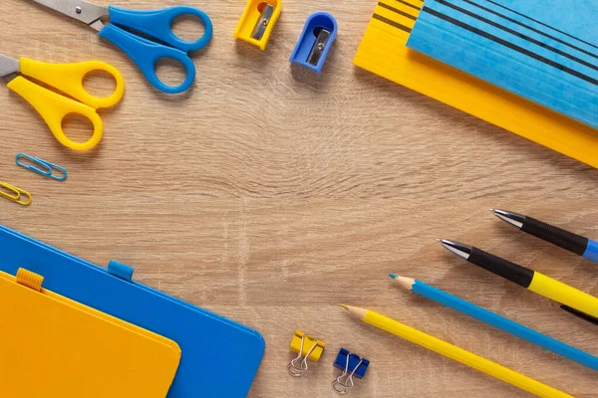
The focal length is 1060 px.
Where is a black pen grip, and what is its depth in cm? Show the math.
Pixel: (501, 267)
Endpoints: (470, 254), (530, 280)
Apparent span = √((530 − 470)² + (280 − 254)²) = 65 px
True span ≈ 3.3 cm
Depth = focal length × true span ÷ apparent span = 1060 × 3.3 ÷ 65 = 53.8 cm
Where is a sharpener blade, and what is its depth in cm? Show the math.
Pixel: (318, 47)
Endpoints: (310, 64), (326, 30)
Apparent span = √((326 − 310)² + (64 − 30)²) = 38 px
True span ≈ 1.9 cm
Depth = focal length × true span ÷ apparent span = 1060 × 1.9 ÷ 38 = 53.0 cm
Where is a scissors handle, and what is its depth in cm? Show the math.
Pixel: (75, 80)
Endpoints: (21, 66), (124, 93)
Apparent span = √((124 − 21)² + (93 − 66)²) = 106 px
True span ≈ 5.4 cm
Depth = focal length × true span ÷ apparent span = 1060 × 5.4 ÷ 106 = 54.0 cm
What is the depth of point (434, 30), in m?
0.529
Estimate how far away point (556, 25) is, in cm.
52.8
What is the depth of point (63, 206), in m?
0.550
